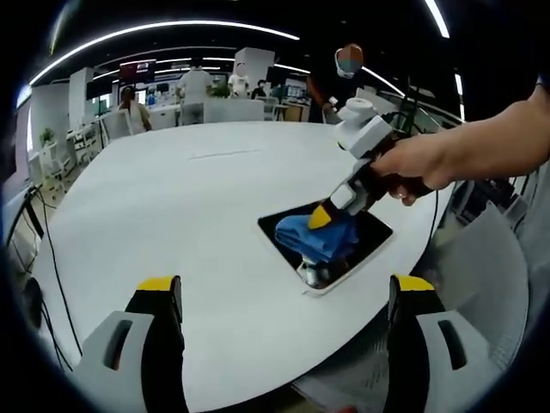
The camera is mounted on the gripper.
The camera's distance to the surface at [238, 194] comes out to 399 mm.
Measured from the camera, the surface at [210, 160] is 562 mm away.
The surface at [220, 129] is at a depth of 948 mm.
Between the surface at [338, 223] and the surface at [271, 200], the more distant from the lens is the surface at [271, 200].
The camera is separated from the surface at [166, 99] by 3142 mm.
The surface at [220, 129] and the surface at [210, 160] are 495 mm apart.
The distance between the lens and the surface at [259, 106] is 1247 mm.
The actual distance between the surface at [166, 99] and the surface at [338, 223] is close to 4761 mm.
